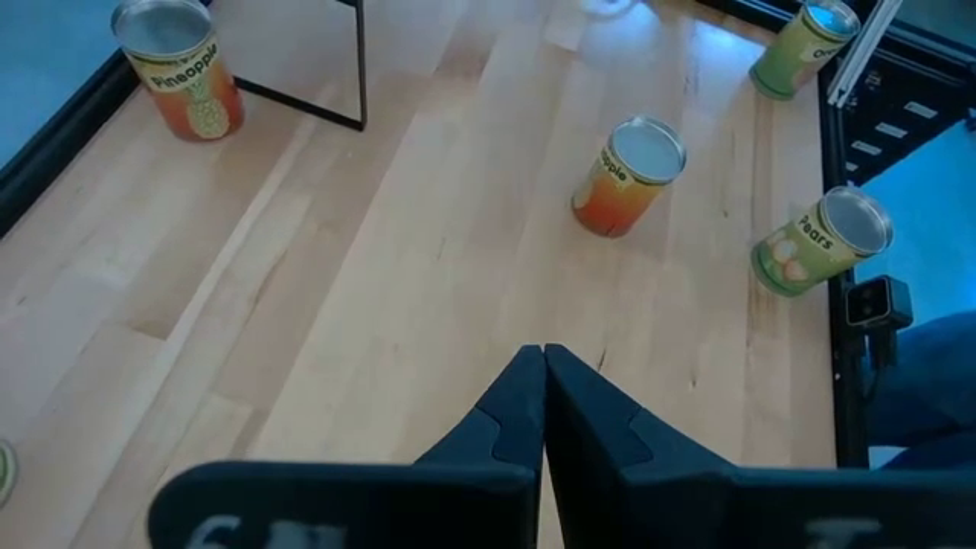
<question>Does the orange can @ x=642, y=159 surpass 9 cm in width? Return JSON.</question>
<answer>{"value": false}</answer>
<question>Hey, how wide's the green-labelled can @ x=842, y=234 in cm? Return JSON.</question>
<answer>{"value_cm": 6.1}</answer>
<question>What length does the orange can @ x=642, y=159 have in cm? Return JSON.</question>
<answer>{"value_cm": 11.5}</answer>
